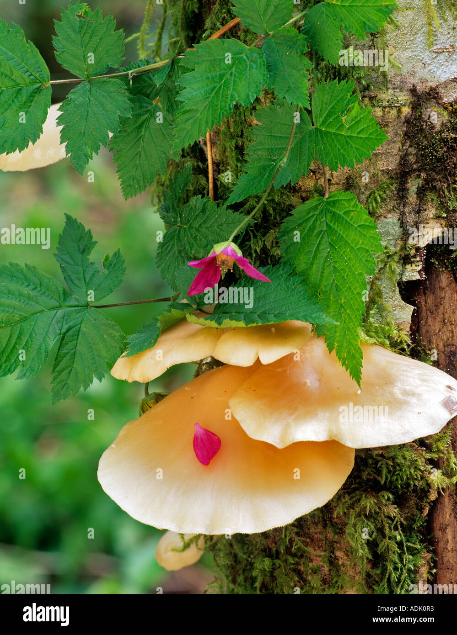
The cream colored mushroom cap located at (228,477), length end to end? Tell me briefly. About 3.8 inches, I think.
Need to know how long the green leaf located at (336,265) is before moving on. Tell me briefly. Somewhere around 2.8 inches.
